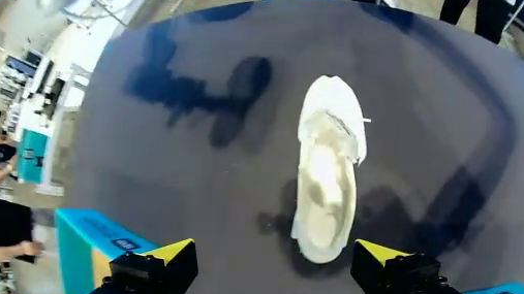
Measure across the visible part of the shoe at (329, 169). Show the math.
Real span ≈ 6.9 cm
Endpoints: (298, 168), (354, 171)
Apparent span = √((354 − 298)² + (171 − 168)²) = 56 px
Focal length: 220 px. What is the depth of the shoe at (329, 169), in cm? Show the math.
Depth = focal length × real span / apparent span = 220 × 6.9 / 56 = 27.1 cm
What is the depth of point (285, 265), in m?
0.34
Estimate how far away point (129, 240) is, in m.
0.37
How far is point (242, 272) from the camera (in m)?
0.36
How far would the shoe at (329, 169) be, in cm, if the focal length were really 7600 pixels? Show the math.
Depth = focal length × real span / apparent span = 7600 × 6.9 / 56 = 936.4 cm
